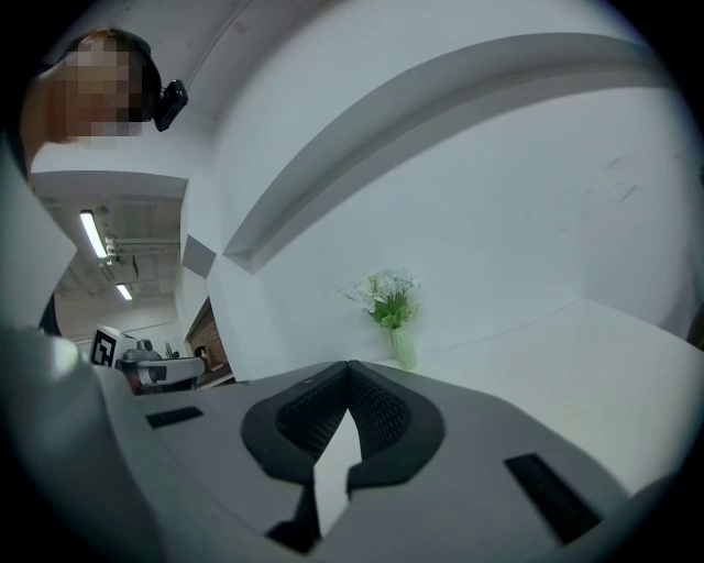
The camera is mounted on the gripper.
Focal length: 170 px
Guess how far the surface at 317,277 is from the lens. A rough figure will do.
26in.
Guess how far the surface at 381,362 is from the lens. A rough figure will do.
21in.
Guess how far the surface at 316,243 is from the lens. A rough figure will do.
25in.
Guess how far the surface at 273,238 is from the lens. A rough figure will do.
31in.
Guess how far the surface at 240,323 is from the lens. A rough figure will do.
31in.
